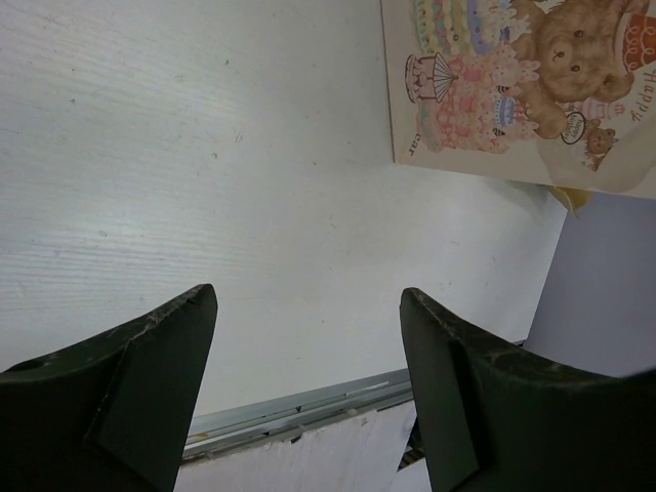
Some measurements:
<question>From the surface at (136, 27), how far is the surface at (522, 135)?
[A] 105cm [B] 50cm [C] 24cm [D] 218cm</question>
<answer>[C]</answer>
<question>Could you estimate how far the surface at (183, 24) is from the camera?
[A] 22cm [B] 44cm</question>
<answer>[A]</answer>
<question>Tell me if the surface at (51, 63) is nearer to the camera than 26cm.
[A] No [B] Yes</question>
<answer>[B]</answer>
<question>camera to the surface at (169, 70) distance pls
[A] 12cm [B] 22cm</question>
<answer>[B]</answer>
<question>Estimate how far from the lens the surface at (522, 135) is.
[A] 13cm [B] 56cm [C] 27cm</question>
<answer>[C]</answer>
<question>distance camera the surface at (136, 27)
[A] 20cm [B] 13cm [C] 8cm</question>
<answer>[A]</answer>
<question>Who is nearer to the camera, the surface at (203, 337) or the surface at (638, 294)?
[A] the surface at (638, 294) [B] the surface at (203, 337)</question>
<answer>[B]</answer>
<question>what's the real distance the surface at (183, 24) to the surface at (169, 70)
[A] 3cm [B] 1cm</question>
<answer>[A]</answer>
